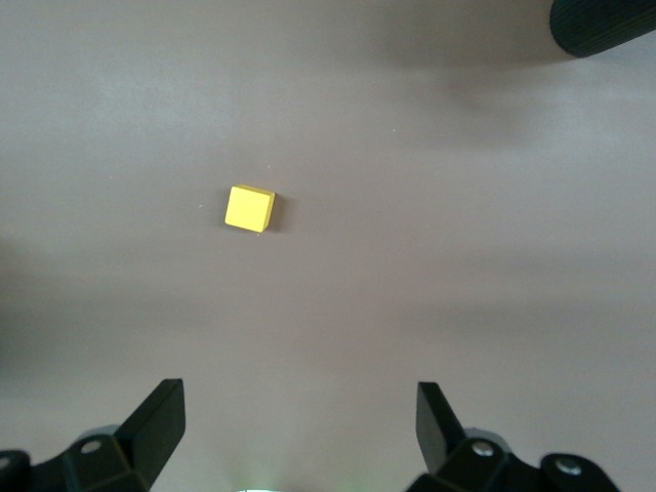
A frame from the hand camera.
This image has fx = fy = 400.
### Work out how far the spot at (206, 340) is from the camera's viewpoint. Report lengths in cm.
60 cm

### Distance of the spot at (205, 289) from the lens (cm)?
58 cm

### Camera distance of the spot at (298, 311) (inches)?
23 in

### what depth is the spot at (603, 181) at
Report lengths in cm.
53 cm

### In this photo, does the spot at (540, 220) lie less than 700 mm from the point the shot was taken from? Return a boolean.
True

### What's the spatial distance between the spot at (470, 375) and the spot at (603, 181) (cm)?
33 cm

